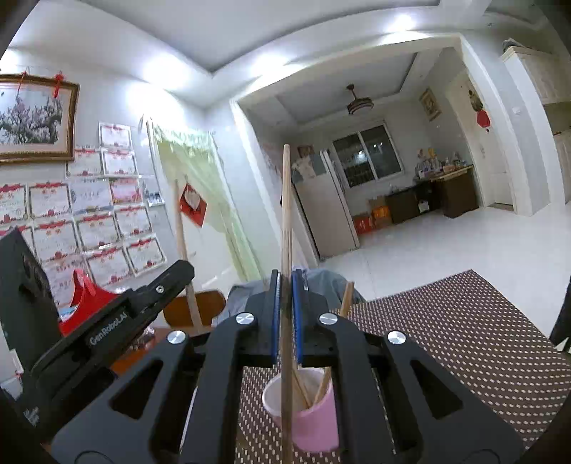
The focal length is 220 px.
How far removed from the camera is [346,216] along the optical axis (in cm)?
351.7

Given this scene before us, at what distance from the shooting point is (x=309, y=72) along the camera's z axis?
2078 mm

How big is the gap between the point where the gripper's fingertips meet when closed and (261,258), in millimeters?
2374

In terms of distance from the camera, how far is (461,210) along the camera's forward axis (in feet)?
8.487

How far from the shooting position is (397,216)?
3.872 m

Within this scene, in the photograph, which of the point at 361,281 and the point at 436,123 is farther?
the point at 436,123

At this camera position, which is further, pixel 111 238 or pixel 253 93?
pixel 253 93

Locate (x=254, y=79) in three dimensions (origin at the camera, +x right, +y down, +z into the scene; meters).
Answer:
(-0.318, -1.640, 2.143)

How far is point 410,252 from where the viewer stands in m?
2.440

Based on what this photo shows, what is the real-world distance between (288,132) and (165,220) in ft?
11.387

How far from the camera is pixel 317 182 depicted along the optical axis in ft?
11.744

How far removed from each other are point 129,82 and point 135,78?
0.379 feet

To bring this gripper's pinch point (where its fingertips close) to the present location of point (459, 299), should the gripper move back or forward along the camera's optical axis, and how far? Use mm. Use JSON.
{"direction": "forward", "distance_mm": 222}

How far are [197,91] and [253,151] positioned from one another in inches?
37.77

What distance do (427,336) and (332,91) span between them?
371.8cm

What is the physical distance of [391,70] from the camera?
8.515ft

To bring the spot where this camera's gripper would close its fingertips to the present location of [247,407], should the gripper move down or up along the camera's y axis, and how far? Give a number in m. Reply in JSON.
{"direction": "down", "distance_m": 0.290}

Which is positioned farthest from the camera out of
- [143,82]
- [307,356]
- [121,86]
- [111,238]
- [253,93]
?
[253,93]

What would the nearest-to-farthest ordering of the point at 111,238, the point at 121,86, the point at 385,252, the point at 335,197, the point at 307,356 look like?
the point at 307,356 < the point at 111,238 < the point at 121,86 < the point at 385,252 < the point at 335,197

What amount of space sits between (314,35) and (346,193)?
3.246 meters

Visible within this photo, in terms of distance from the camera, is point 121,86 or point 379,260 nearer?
point 121,86

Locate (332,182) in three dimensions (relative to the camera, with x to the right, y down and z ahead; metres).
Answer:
(0.803, -0.645, 3.509)

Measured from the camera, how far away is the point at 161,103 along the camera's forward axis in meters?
1.652

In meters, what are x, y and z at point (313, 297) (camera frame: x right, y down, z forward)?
(0.014, 0.035, 0.099)

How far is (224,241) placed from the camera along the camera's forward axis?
88.41 inches

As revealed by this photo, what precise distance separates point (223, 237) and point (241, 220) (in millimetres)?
308

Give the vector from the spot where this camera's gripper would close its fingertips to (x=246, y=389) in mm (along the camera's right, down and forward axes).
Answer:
(-74, 292, 214)
